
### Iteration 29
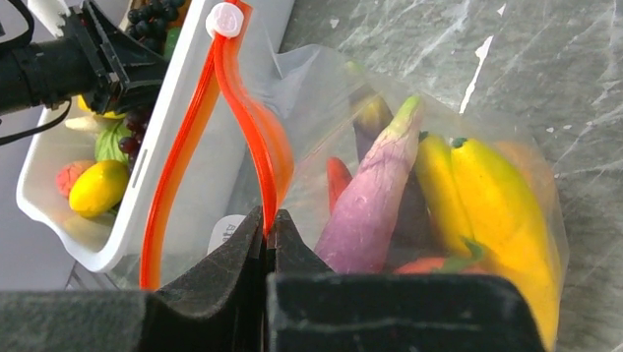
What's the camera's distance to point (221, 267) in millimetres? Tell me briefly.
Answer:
The camera is separated from point (221, 267) by 95 millimeters.
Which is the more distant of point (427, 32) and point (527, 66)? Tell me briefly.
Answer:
Ranking point (427, 32) and point (527, 66) by depth, the farther comes out as point (427, 32).
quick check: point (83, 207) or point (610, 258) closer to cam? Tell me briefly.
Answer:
Comparing point (83, 207) and point (610, 258), the smaller distance from the camera belongs to point (610, 258).

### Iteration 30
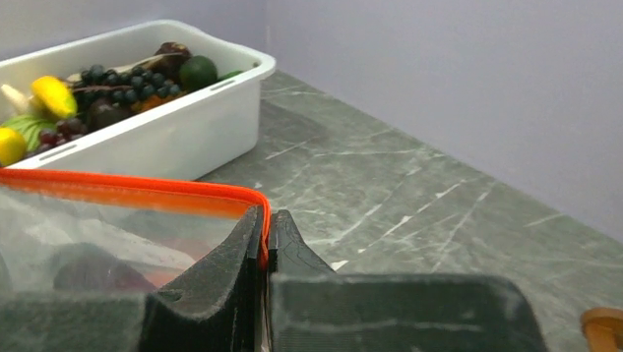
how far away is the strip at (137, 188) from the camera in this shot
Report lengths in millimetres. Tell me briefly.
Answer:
The distance from the camera to the strip at (137, 188) is 180 millimeters.
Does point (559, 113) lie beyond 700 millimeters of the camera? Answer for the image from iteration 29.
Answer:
No.
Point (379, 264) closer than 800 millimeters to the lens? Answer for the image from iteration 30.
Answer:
Yes.
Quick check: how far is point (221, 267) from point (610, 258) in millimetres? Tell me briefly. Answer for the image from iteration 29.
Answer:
The distance from point (221, 267) to point (610, 258) is 289 millimeters.
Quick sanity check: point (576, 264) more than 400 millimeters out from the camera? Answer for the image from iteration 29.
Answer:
No.
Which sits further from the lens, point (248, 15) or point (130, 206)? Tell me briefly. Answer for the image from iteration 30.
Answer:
Given point (130, 206) and point (248, 15), the farther one from the lens is point (248, 15).
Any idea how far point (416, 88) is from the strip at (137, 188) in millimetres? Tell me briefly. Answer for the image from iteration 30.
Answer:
The strip at (137, 188) lies at a distance from point (416, 88) of about 575 millimeters.
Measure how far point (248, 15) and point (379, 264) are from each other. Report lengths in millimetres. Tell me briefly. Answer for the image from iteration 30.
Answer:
Point (379, 264) lies at a distance from point (248, 15) of about 616 millimeters.
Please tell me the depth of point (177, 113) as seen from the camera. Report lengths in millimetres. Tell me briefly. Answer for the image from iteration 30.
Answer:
The range from the camera to point (177, 113) is 492 millimeters.
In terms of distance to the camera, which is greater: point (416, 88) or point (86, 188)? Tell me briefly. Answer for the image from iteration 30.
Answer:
Of the pair point (416, 88) and point (86, 188), the one farther out is point (416, 88).
